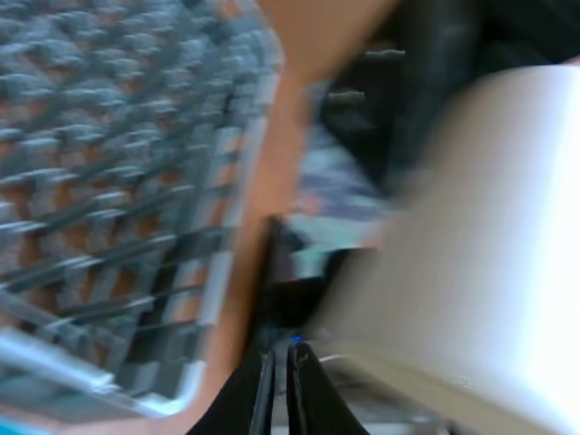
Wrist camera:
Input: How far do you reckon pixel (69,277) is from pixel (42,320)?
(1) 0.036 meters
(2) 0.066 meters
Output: 1
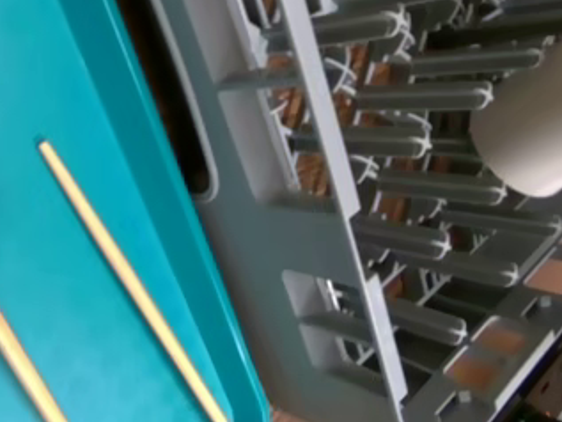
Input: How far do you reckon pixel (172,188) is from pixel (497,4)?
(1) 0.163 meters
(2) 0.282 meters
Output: 2
